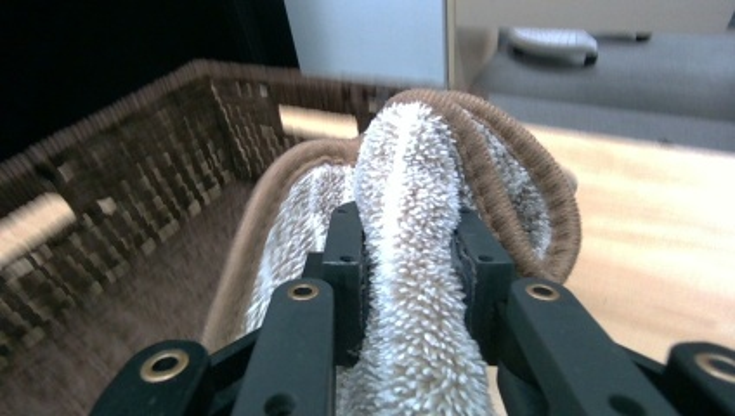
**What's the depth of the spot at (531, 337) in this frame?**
6.3 cm

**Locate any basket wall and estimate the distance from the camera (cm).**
(130, 148), 30.2 cm

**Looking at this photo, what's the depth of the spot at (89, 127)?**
27.9 cm

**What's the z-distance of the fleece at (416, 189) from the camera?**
9.4 cm

